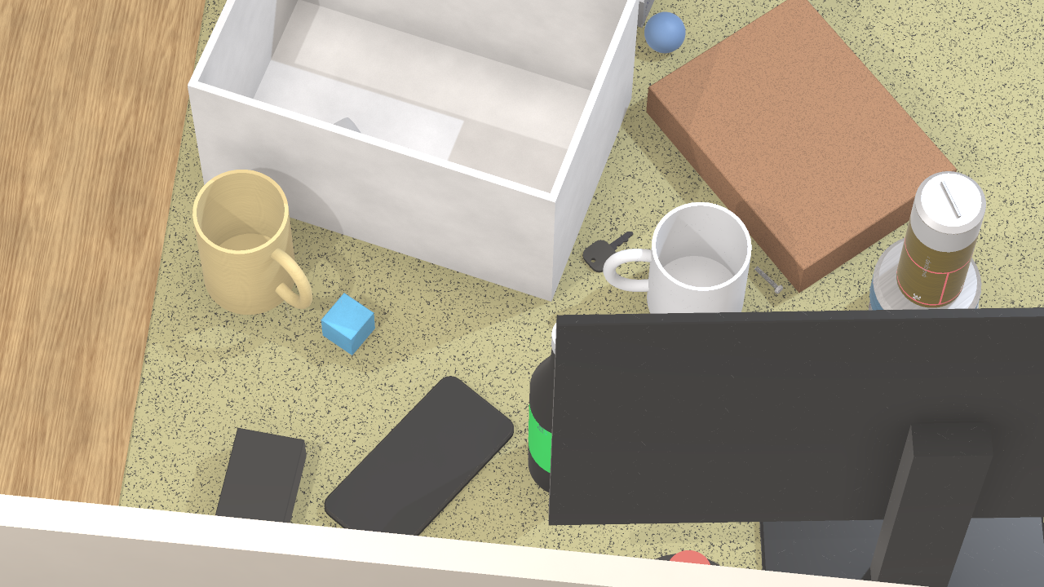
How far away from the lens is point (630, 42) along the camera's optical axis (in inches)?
101.05

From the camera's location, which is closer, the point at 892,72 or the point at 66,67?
the point at 892,72

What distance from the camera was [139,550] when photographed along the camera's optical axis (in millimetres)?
1940

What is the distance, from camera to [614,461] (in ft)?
7.519

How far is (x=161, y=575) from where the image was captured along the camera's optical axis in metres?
1.973

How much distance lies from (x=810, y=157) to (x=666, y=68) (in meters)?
0.161

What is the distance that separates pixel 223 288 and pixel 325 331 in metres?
0.088

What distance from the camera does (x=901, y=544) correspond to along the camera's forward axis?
2374mm

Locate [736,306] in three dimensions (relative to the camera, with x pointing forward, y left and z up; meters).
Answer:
(2.550, -0.169, -0.010)

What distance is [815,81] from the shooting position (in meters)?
2.635

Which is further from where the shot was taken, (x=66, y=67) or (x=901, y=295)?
(x=66, y=67)

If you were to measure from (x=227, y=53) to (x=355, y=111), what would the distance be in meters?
0.157

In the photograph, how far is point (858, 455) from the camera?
2.291 metres

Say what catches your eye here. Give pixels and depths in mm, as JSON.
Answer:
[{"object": "key", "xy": [603, 251], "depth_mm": 2608}, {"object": "can", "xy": [940, 240], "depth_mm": 2407}]

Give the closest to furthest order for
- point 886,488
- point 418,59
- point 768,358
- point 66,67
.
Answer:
point 768,358, point 886,488, point 418,59, point 66,67

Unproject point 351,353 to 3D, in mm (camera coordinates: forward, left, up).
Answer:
(2564, 135, -48)

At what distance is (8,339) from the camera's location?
336.2 cm

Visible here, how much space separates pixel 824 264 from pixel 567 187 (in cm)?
23.8
